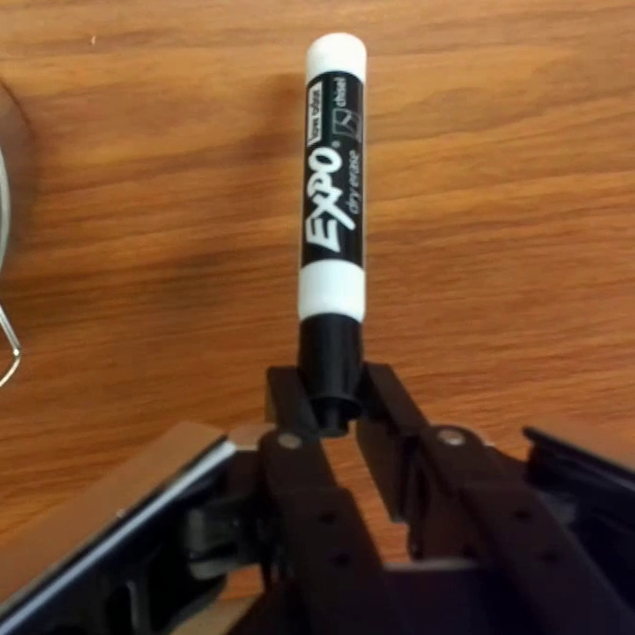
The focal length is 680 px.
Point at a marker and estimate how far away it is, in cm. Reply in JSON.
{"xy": [334, 130], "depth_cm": 18.7}
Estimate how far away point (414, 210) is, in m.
0.27
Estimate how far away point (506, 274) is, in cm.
28.4
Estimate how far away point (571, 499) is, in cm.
11.3
